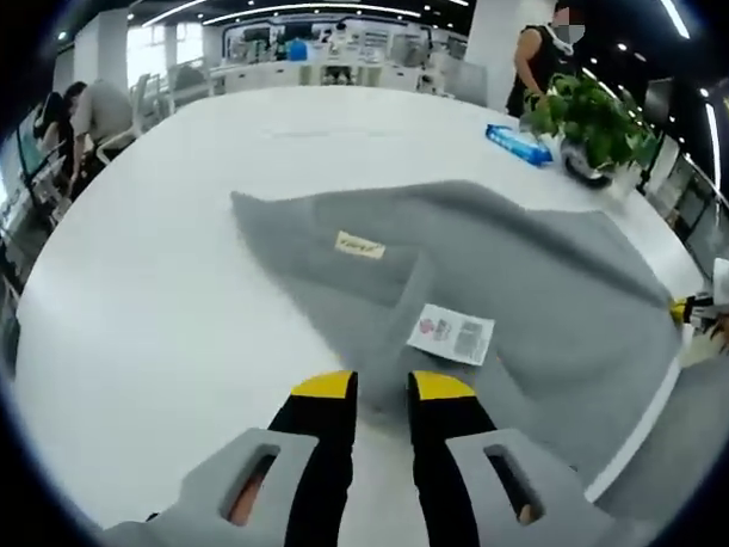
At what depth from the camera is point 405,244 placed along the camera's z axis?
21.8cm

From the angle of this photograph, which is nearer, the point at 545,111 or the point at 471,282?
the point at 471,282

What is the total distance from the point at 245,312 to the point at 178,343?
6.0cm

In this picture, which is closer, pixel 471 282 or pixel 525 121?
pixel 471 282

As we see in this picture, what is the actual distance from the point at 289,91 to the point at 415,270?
0.850 m

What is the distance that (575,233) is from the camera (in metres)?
0.277

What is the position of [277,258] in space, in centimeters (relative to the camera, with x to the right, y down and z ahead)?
(-7.2, -1.2, 20.0)

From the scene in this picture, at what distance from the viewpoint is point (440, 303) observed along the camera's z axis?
181 millimetres

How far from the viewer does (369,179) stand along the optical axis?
0.968 ft

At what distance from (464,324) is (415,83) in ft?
9.160

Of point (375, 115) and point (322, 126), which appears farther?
point (375, 115)

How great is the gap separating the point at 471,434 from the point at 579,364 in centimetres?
17.1

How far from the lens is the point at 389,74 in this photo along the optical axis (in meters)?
1.977

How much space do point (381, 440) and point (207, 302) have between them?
0.154 metres

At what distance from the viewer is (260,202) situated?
24.9cm

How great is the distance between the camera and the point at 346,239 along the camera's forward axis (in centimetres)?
21.5

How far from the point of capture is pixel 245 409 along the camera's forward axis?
0.406 feet

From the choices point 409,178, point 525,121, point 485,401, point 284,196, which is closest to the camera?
point 485,401

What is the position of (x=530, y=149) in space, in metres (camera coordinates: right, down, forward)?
(0.368, -0.276, 0.429)

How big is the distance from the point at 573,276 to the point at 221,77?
2.804 m

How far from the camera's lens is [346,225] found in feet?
0.747

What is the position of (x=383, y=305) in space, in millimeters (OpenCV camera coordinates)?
(13, 22, 178)

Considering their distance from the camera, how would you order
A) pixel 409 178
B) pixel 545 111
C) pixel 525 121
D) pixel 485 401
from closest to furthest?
1. pixel 485 401
2. pixel 409 178
3. pixel 545 111
4. pixel 525 121
